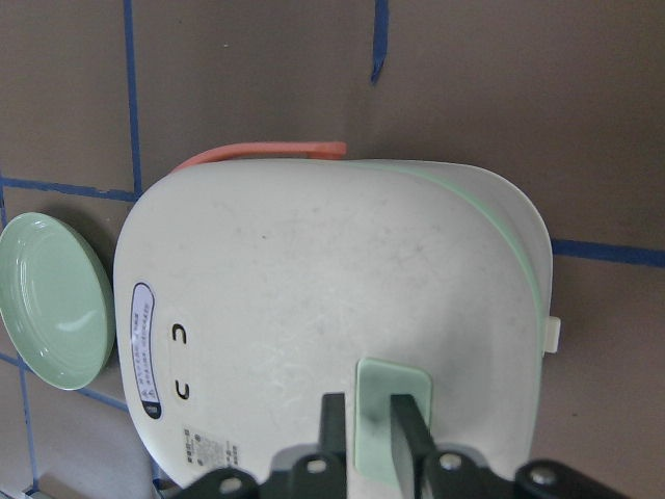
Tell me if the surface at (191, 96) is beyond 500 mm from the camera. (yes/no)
No.
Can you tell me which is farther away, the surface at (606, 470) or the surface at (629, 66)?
The surface at (606, 470).
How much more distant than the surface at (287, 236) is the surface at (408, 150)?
Around 165 mm.
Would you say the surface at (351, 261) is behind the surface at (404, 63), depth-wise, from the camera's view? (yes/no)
No.
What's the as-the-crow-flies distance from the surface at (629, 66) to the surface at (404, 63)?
Around 131 mm.
